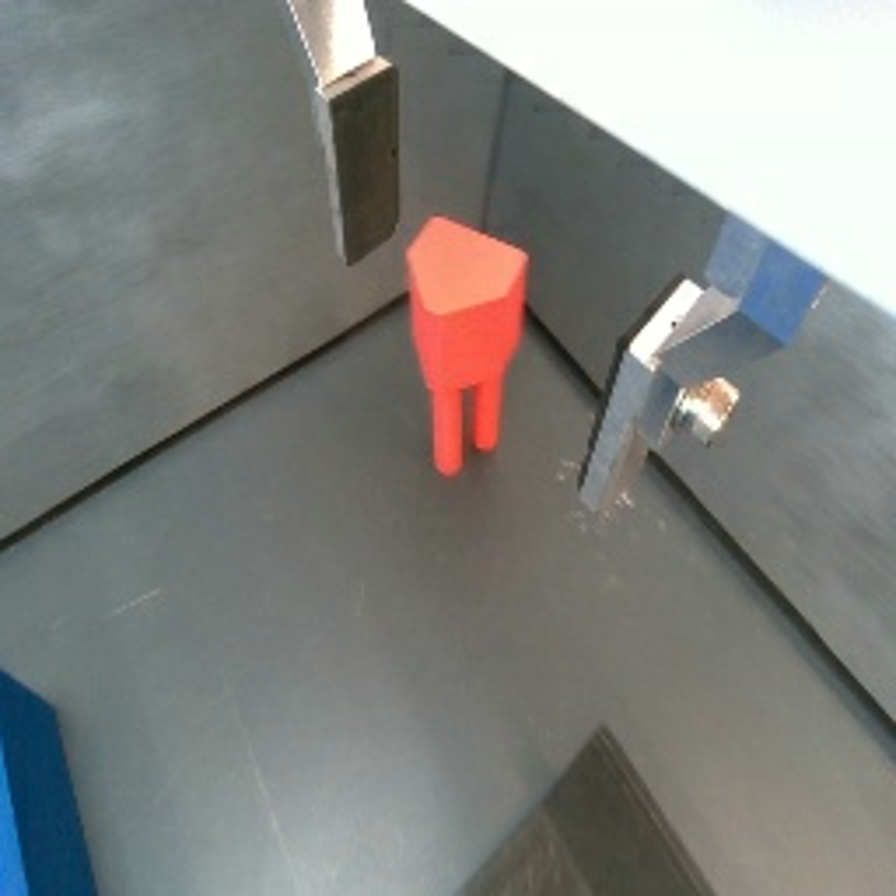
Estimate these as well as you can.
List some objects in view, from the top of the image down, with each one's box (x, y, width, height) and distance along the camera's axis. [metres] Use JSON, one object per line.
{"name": "red plastic object", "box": [406, 217, 122, 259], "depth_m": 0.253}
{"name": "blue block", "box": [707, 217, 119, 129], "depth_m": 0.086}
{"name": "dark gray block", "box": [462, 728, 248, 168], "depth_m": 0.220}

